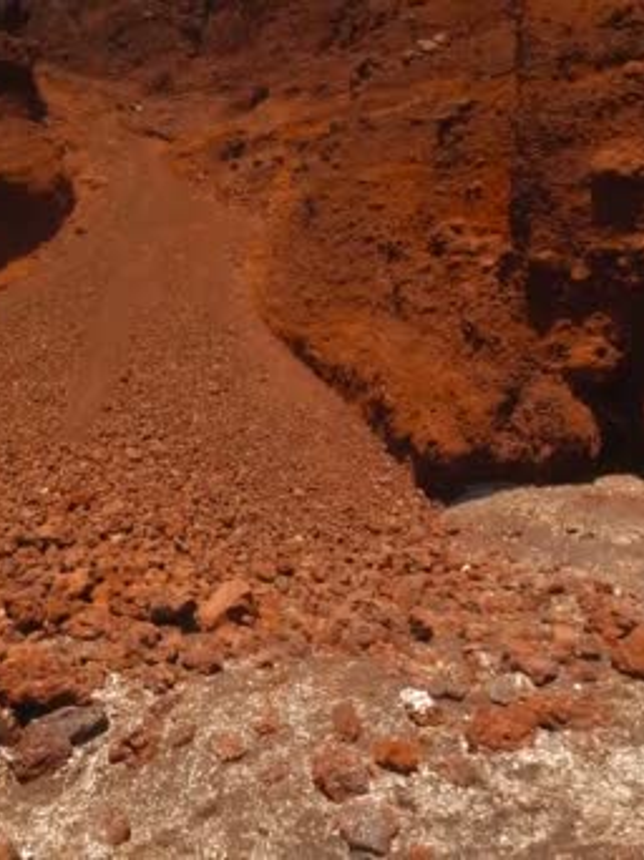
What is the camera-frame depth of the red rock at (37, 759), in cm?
398.6
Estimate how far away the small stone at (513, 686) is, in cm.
407.0
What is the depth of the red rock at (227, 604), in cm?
473.8
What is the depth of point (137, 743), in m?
3.975
